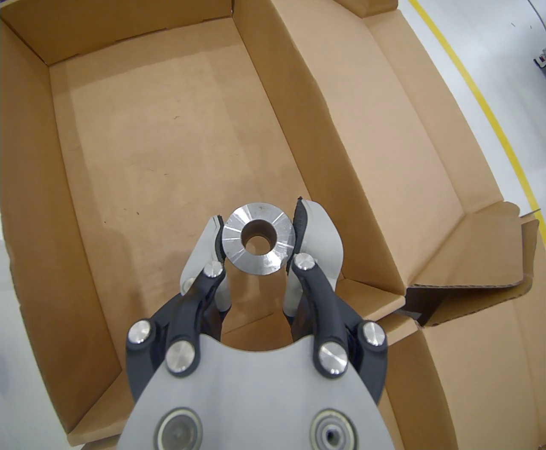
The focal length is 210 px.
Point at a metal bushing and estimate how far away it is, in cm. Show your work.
Pixel: (256, 261)
Endpoints: (258, 202), (258, 275)
Apparent span = 275 − 202 = 73 px
Actual span ≈ 3.9 cm
Depth = focal length × actual span ÷ apparent span = 210 × 3.9 ÷ 73 = 11.2 cm
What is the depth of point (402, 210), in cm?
14.5
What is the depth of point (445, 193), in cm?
22.5
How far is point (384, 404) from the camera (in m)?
0.174
